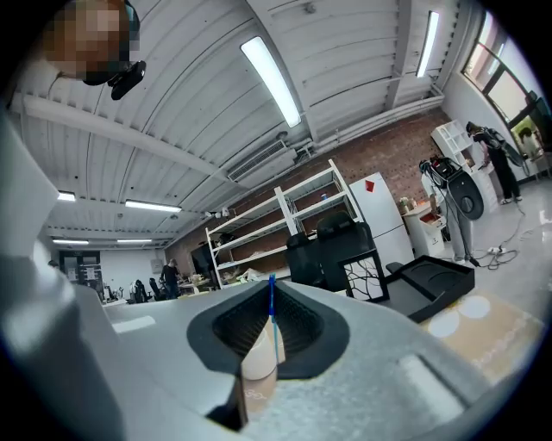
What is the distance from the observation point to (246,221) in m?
2.927

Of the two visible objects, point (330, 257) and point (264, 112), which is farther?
point (264, 112)

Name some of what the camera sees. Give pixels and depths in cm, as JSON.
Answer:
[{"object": "thin shaft", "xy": [271, 301], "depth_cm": 9.4}]

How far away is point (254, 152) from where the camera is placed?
2280 millimetres

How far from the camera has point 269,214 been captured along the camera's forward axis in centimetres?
284.4

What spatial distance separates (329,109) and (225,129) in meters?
1.808

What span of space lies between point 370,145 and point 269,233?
9.312 feet

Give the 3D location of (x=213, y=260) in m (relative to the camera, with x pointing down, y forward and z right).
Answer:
(0.953, 2.697, -1.387)

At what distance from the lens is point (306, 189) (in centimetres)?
226.6

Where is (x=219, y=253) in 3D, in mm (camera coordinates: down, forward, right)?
(871, 2997, -1365)

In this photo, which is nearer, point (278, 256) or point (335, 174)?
point (335, 174)

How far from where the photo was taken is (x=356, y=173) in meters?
2.220

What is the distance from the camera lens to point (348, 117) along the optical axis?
6.666 ft

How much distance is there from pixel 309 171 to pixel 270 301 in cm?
280.9

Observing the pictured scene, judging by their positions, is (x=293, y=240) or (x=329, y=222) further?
(x=293, y=240)

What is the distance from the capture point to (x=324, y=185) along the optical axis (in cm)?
237.4

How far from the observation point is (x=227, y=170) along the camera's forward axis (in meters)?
2.530

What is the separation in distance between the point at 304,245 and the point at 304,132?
2109 mm
